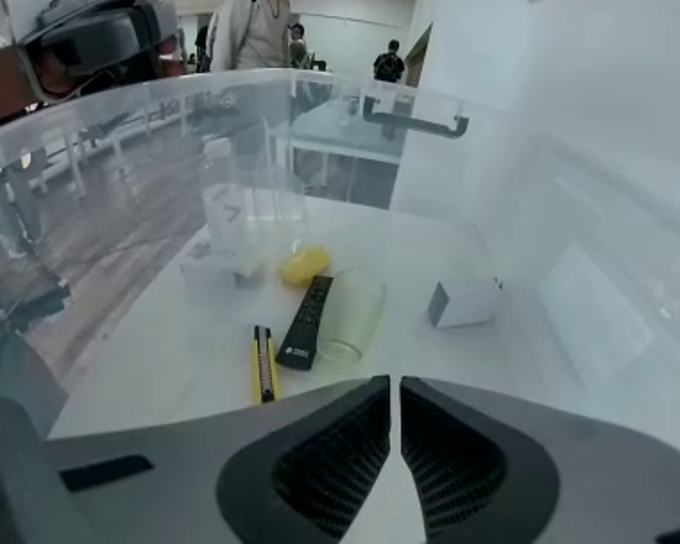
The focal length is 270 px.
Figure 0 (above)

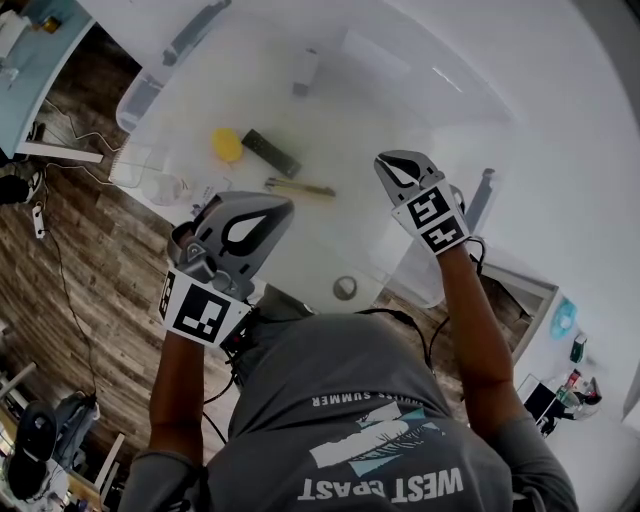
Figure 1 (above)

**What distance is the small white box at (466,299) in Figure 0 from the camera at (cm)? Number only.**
33

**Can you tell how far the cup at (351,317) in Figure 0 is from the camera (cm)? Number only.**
31

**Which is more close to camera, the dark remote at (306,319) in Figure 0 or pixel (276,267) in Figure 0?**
dark remote at (306,319) in Figure 0

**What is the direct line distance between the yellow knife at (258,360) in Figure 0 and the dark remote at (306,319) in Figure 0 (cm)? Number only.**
8

